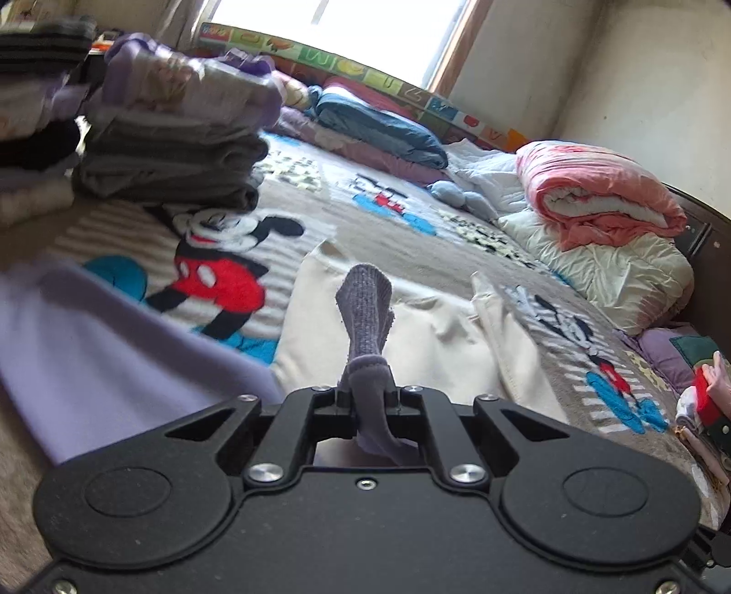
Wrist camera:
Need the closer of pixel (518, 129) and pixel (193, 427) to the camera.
Closer: pixel (193, 427)
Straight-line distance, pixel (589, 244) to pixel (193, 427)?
~104 centimeters
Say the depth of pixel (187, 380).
Looks like 17 centimeters.
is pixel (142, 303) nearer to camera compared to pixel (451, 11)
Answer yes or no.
Yes
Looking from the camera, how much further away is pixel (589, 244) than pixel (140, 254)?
58 centimeters, approximately.
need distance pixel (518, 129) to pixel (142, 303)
Estimated: 202 centimeters.
